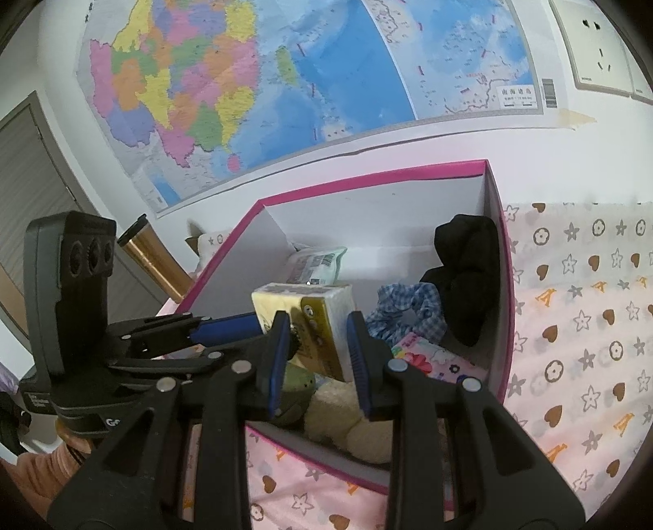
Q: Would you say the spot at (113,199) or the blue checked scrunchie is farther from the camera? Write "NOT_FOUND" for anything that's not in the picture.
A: The spot at (113,199).
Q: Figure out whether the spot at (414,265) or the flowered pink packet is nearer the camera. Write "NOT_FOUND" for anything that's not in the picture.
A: The flowered pink packet.
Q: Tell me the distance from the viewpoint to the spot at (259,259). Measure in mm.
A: 344 mm.
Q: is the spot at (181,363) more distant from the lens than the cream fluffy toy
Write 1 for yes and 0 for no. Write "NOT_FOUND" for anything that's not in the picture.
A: 0
